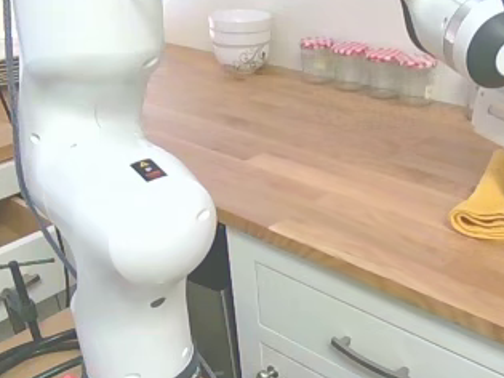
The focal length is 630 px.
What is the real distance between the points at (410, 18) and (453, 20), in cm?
8.1
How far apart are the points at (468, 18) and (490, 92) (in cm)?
17.9
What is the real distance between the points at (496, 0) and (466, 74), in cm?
7.8
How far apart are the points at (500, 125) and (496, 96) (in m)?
0.039
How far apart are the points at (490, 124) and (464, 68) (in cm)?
19.0
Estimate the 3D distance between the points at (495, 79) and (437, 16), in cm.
10.2
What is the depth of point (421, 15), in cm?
72.7
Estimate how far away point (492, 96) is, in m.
0.823
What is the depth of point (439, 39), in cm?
70.4
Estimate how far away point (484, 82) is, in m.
0.679
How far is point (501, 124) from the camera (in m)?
0.830
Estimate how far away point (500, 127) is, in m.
0.835
